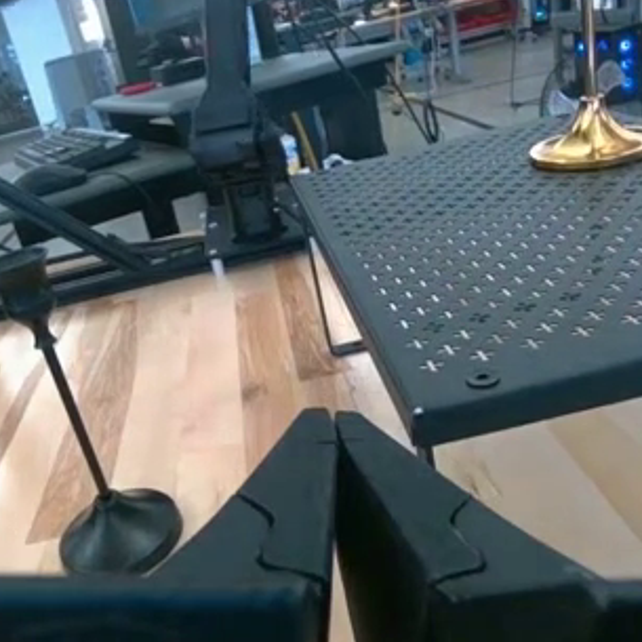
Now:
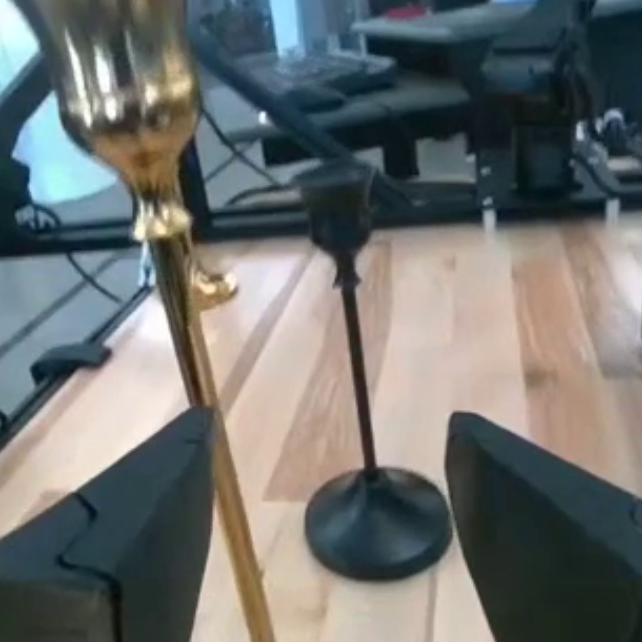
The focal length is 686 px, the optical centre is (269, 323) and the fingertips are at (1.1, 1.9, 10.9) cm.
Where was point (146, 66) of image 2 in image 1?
out of view
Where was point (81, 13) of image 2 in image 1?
out of view
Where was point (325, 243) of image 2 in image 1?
[18, 315]
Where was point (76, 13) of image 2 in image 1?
out of view
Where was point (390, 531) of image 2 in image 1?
[132, 538]
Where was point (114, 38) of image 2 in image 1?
out of view
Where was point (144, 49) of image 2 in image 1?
out of view
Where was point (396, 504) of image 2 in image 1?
[133, 514]
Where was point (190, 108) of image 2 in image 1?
out of view
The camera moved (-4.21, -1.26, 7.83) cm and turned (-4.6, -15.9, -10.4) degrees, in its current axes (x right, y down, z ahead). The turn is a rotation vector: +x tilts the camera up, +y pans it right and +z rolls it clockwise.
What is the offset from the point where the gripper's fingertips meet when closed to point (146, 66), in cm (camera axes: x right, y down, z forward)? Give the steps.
Same point in image 1: out of view, so can't triangulate
Depth by eye ~ 10.5 cm
Right of the camera = (x - centre x) * depth / focal length = (146 - 269) * 10.5 / 686 = -1.9 cm
Down from the camera = (y - centre y) * depth / focal length = (66 - 323) * 10.5 / 686 = -3.9 cm
From the fingertips = (right, down, depth) - fingertips = (-1.9, -3.9, 10.5) - (1.1, 1.9, 10.9) = (-3.0, -5.8, -0.4) cm
If I closed now, would that point be between the fingertips? no
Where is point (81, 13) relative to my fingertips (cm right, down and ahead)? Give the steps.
Same point in image 1: out of view, so can't triangulate
Depth by eye ~ 9.9 cm
Right of the camera = (x - centre x) * depth / focal length = (81 - 269) * 9.9 / 686 = -2.7 cm
Down from the camera = (y - centre y) * depth / focal length = (13 - 323) * 9.9 / 686 = -4.5 cm
From the fingertips = (right, down, depth) - fingertips = (-2.7, -4.5, 9.9) - (1.1, 1.9, 10.9) = (-3.8, -6.4, -1.0) cm
If I closed now, would that point be between the fingertips? no
